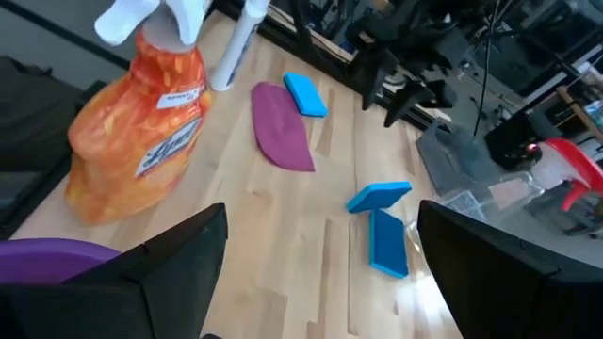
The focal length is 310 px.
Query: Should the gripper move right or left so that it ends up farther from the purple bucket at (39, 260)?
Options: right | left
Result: right
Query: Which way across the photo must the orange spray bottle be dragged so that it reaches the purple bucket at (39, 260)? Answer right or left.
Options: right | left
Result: left
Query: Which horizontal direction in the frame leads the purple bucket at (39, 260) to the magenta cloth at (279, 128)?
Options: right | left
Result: right
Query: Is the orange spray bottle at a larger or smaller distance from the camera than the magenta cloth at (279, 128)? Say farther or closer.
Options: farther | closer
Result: closer
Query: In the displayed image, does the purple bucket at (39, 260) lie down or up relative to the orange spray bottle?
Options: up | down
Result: down
